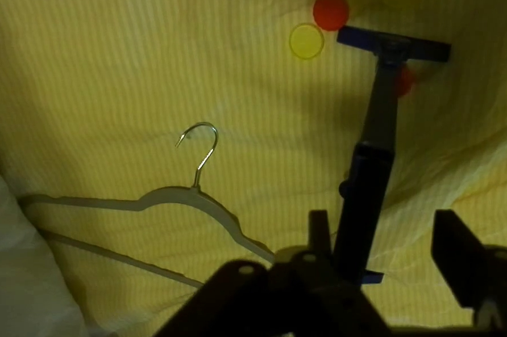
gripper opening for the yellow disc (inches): 1.3
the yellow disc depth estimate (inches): 15.0
